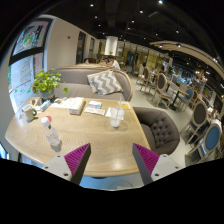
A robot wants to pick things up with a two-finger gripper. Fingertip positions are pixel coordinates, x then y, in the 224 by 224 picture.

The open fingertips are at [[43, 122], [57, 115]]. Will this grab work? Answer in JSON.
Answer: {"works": false, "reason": "slips"}

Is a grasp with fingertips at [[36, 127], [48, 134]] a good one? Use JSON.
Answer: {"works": false, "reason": "misses"}

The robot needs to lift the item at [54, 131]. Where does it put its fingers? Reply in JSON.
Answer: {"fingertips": [[39, 128], [53, 122]]}

